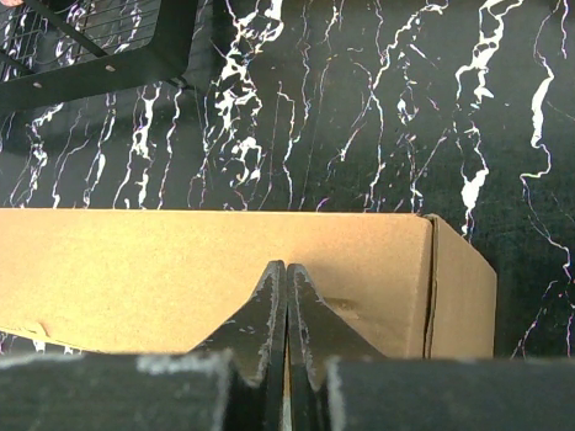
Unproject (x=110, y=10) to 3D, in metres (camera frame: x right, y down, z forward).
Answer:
(-0.207, -0.240, 0.560)

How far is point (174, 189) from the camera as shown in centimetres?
44.8

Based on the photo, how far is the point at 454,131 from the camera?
1.101 feet

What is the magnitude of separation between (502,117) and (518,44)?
54mm

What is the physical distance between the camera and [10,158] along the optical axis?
58.8 cm

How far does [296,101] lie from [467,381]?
0.387m

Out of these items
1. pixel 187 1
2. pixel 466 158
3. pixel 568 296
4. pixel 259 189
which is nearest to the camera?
pixel 568 296

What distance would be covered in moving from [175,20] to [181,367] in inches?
17.94

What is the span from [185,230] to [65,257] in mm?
64

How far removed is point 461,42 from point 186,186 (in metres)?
0.258

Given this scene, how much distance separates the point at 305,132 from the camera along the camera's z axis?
1.293 feet

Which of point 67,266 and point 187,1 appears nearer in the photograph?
point 67,266

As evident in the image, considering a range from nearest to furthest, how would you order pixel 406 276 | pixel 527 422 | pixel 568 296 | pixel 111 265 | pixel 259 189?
pixel 527 422, pixel 406 276, pixel 111 265, pixel 568 296, pixel 259 189

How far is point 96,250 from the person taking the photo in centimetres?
20.5

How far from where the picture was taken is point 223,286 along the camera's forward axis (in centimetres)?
16.5

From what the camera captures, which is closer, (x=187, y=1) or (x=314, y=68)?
(x=314, y=68)

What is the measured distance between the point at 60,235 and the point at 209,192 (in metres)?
0.209

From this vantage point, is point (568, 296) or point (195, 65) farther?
point (195, 65)

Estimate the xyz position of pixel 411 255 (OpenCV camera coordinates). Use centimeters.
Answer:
(3.7, 1.2, 14.2)

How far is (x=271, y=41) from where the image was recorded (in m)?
0.434

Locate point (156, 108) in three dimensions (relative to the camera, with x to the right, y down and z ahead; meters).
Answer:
(-0.131, -0.107, 0.484)

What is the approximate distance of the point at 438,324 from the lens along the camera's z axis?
152 millimetres

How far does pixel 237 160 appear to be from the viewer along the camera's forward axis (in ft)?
1.379
